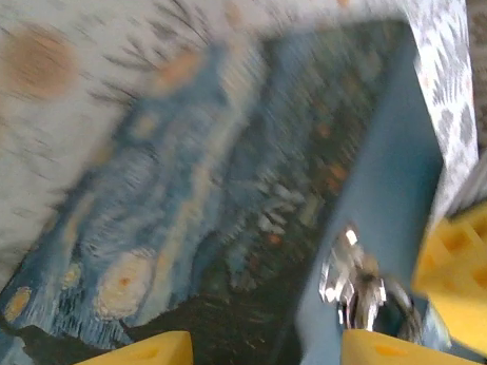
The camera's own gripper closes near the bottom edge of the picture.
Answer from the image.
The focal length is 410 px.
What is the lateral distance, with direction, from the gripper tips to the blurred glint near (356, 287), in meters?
Roughly 0.025 meters to the right for the blurred glint near (356, 287).
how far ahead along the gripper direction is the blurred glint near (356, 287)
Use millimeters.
Estimated 24 millimeters.
